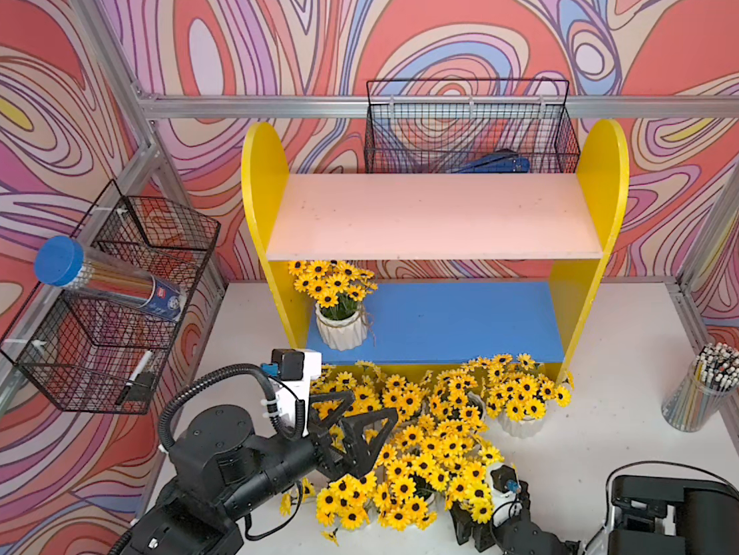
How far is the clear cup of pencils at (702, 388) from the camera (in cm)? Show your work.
Actual size ≈ 20.9 cm
Endpoints: (668, 429), (736, 347)
Size in the image = √((736 - 668)² + (429 - 347)²) = 107 px
Focal length ≈ 490 px
Depth = focal length · actual size / size in the image = 490 · 20.9 / 107 = 95.7 cm
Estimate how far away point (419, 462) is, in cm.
76.2
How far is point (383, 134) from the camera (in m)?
0.979
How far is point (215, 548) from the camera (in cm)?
44.3
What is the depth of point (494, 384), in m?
0.882
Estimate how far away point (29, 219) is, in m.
0.677
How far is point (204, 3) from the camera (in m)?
0.797
